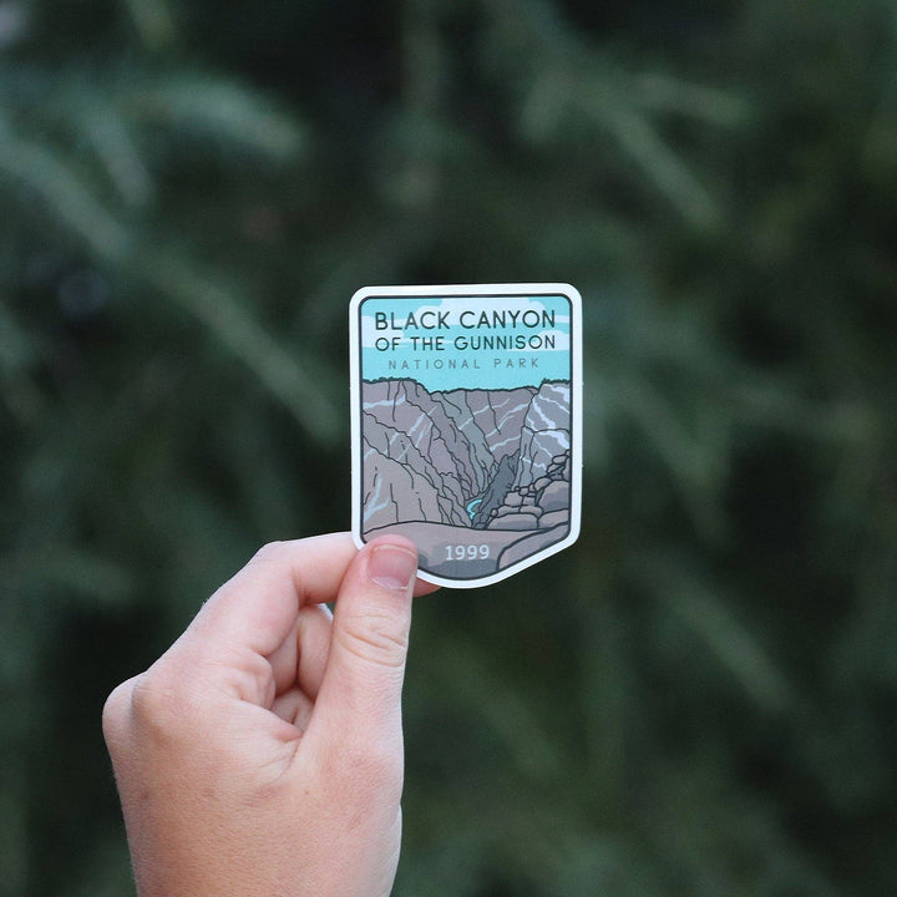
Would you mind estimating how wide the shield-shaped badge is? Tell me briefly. For the shield-shaped badge, the width is 57 mm.
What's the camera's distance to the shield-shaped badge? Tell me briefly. The shield-shaped badge sits 408 mm from the camera.
